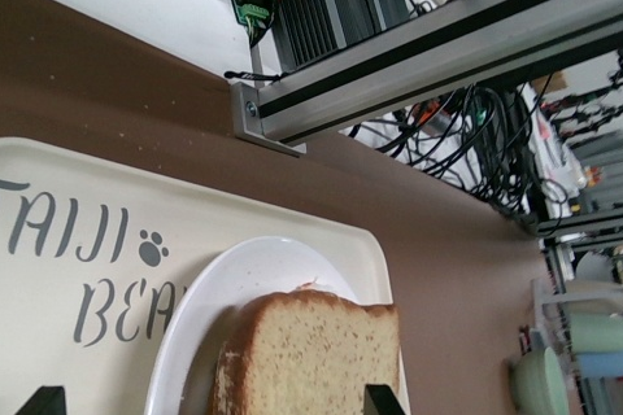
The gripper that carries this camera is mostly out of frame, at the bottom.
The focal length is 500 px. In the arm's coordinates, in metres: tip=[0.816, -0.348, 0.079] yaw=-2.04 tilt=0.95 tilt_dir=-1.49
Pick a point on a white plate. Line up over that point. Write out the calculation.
White plate: at (262, 265)
Where the gripper would land: (71, 395)
Gap right in the image ≈ 0.100 m
Gap up in the image ≈ 0.071 m
Image right, in the arm's axes = (cos(yaw), sin(yaw)) = (cos(-2.04), sin(-2.04)) = (-0.452, -0.892)
Image up, in the arm's axes = (-sin(yaw), cos(yaw)) = (0.892, -0.452)
Move = gap right × image right + gap up × image up = 0.100 × (-0.452, -0.892) + 0.071 × (0.892, -0.452) = (0.018, -0.121) m
Target = tip + move = (0.816, -0.348) + (0.018, -0.121) = (0.834, -0.469) m
Length of the move = √(0.018² + (-0.121)²) = 0.122 m
Lined up to begin with (within 0.02 m)? 0.122 ≥ 0.02, so no
